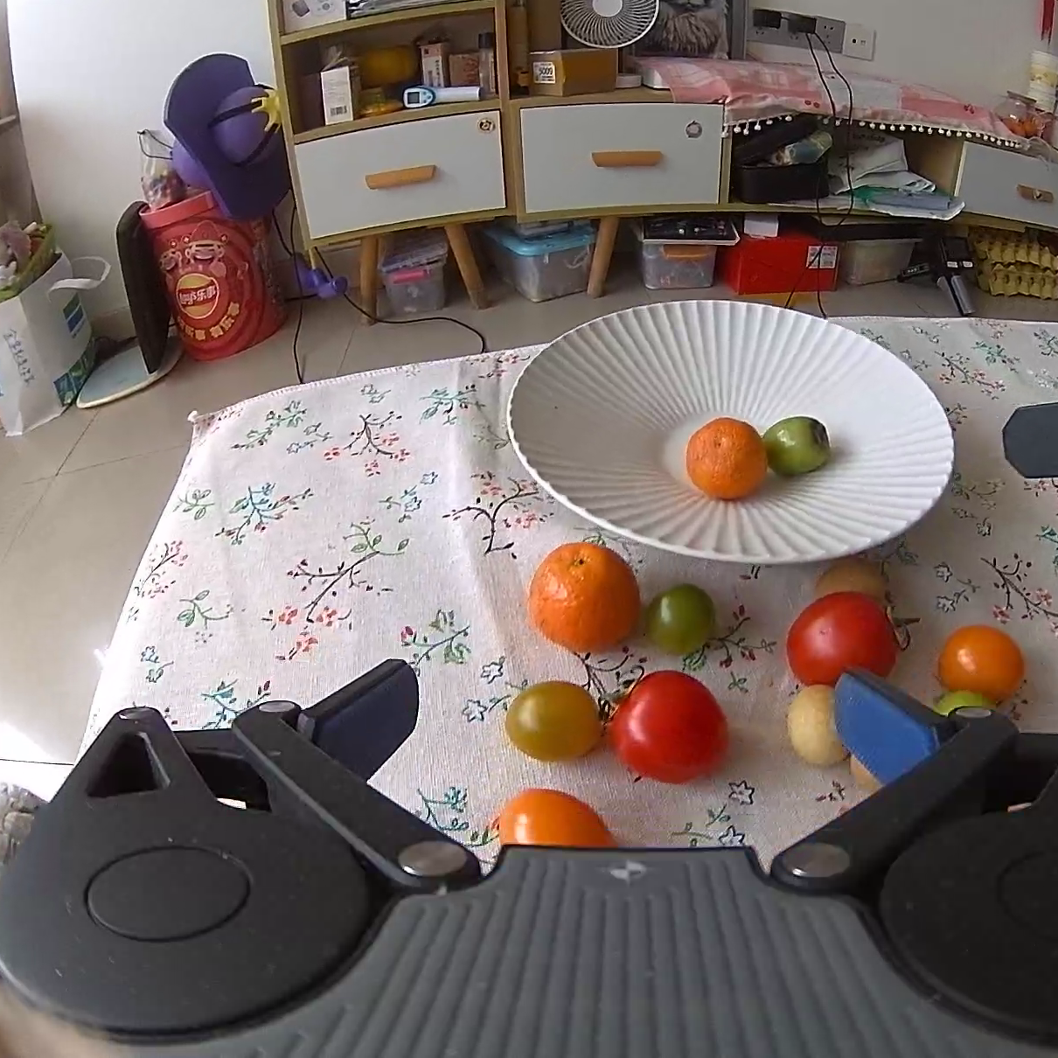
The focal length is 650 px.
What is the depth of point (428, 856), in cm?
5.8
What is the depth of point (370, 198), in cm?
94.6
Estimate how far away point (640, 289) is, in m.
1.231
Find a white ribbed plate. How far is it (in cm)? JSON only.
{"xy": [609, 404], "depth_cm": 32.7}
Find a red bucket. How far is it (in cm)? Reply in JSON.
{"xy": [211, 258], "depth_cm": 95.9}
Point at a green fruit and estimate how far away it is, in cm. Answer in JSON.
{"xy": [799, 444], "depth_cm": 29.1}
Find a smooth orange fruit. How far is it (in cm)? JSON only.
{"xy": [726, 455], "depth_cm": 27.9}
